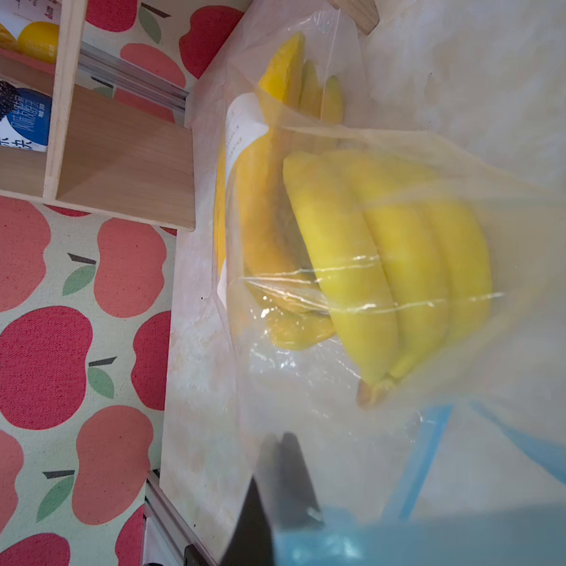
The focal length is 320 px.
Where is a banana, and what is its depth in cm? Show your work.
Pixel: (341, 248)
Edges: (316, 274), (377, 253)
Span in pixels = √((377 − 316)² + (274 − 253)²) = 65 px
Physical span ≈ 2.9 cm
Distance from the camera = focal length × physical span ÷ span in pixels = 320 × 2.9 ÷ 65 = 14.3 cm
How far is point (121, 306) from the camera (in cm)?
62.1
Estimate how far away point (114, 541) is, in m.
0.584
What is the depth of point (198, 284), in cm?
51.3
